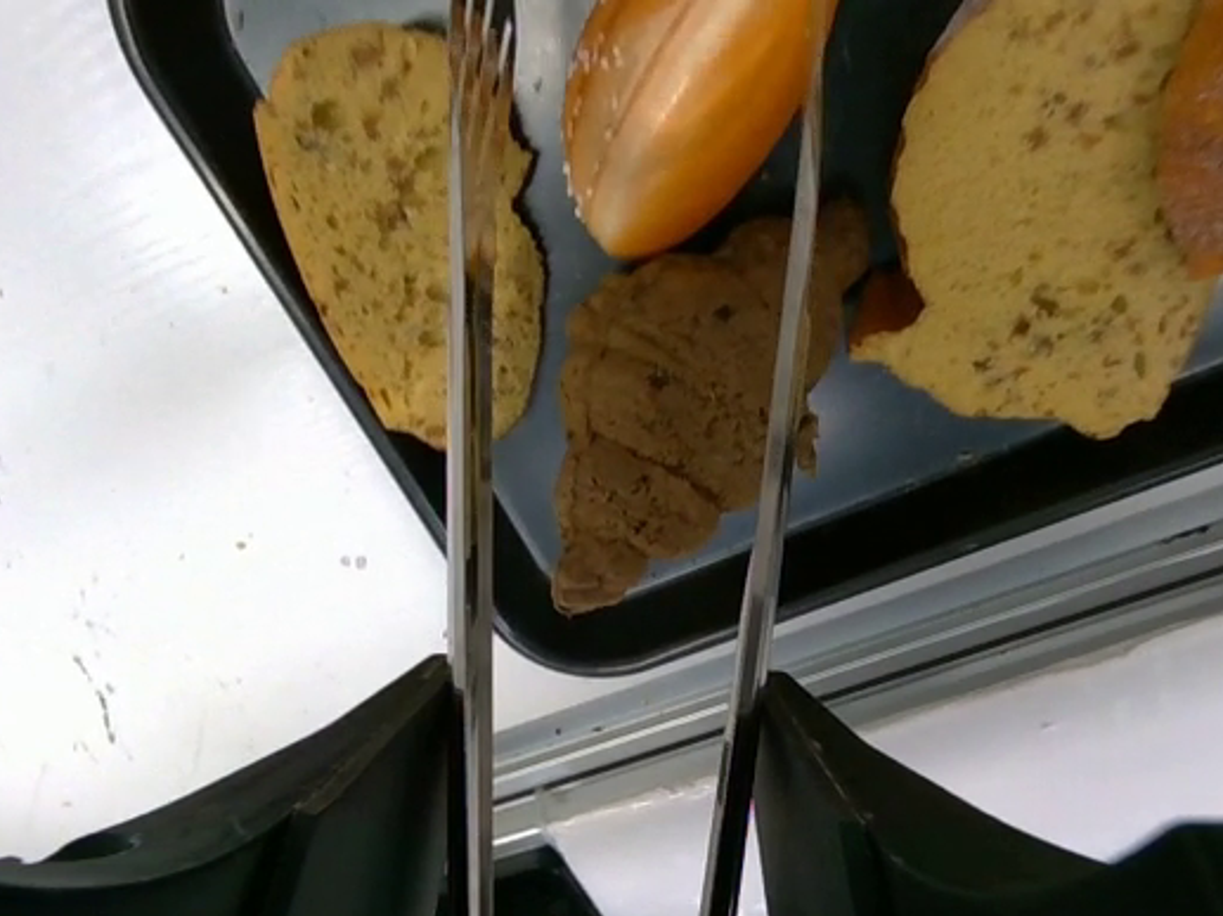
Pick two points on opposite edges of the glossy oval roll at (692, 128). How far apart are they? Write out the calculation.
Physical size: about 5.0 cm
Edges: (564, 128), (784, 128)
Apparent size = 784 - 564 = 220 px
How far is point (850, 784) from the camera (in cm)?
9.3
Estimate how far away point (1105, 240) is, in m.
0.23
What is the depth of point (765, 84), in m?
0.20
